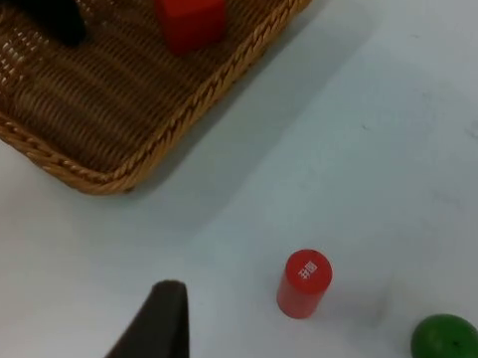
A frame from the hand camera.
Could you work out how the red cylinder located at (307, 276) must move to reach the basket located at (94, 111), in terms of the camera's left/right, up/down and forward/back? Report lengths in millimeters. No need to be exact. Positive means left and down and forward. Return JSON.
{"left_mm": 153, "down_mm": -110, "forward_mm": 117}
Does the red cylinder located at (307, 276) measure less than 13 mm in width? Return JSON.
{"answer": false}
